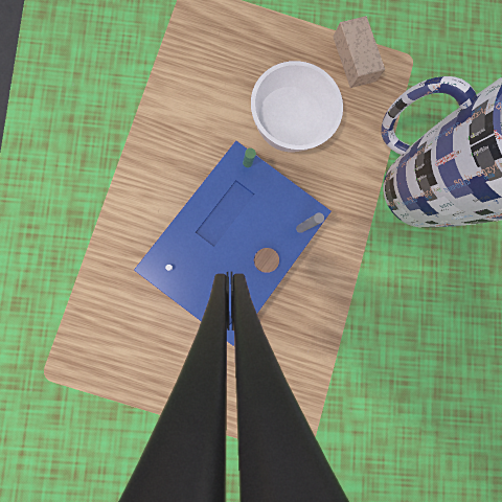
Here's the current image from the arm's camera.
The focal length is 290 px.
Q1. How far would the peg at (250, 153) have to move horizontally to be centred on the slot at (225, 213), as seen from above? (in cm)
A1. 4.8

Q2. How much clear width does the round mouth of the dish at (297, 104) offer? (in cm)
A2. 7.8

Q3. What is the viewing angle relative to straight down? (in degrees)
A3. 9

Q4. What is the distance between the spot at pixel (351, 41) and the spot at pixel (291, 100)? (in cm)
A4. 8.0

